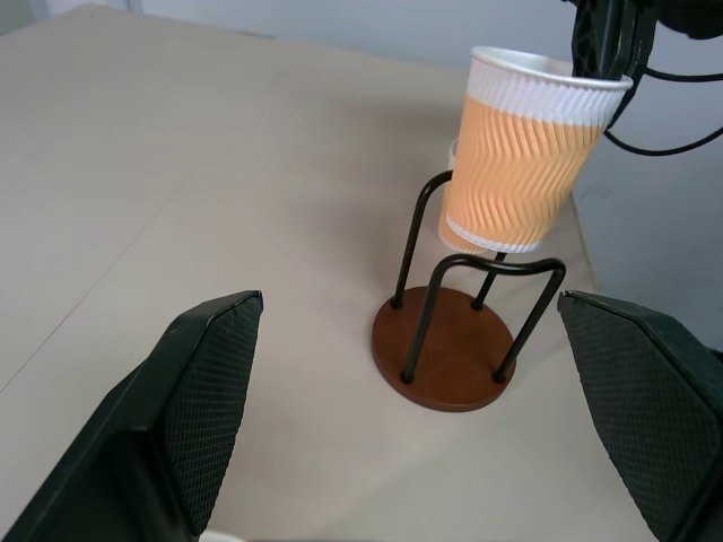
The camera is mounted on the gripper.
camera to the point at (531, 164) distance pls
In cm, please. about 21.6 cm
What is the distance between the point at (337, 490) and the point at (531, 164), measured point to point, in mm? about 201 mm
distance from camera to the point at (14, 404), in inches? about 10.3 in
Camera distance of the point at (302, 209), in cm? about 41.3 cm
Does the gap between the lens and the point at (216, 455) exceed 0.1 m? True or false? false
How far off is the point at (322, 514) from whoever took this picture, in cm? about 23.5 cm
